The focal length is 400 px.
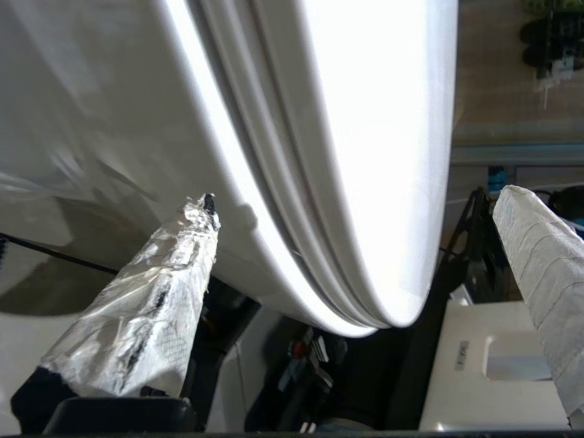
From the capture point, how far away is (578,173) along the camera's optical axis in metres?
1.247

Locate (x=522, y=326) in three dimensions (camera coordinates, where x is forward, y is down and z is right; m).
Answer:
(0.424, 0.120, 0.259)

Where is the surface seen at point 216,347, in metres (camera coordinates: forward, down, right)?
(0.422, 0.135, -0.078)

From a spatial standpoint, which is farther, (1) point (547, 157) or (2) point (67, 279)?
(1) point (547, 157)

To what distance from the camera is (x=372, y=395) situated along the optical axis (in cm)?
45.9

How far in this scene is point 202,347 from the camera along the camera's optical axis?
426mm

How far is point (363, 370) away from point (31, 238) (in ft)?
1.442

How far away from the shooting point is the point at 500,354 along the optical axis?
414 millimetres

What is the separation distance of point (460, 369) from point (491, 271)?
11.08 inches

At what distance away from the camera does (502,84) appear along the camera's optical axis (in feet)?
5.708

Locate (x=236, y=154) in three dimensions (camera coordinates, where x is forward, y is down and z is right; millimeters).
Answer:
(155, -25, -21)

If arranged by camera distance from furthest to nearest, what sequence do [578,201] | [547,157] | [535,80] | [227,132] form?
[535,80]
[547,157]
[578,201]
[227,132]

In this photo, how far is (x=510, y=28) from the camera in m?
1.630

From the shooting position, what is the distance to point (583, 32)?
4.965 feet

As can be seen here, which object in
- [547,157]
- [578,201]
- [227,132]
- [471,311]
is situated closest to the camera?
[227,132]

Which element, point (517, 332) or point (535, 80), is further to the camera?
point (535, 80)

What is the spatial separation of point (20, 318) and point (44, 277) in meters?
0.056

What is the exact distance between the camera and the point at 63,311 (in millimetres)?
541

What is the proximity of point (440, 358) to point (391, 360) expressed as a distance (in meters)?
0.071

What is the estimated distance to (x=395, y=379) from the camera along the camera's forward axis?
1.507 ft

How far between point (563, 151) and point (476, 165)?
27.3cm

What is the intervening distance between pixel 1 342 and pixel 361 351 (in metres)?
0.423

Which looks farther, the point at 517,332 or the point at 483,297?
the point at 483,297
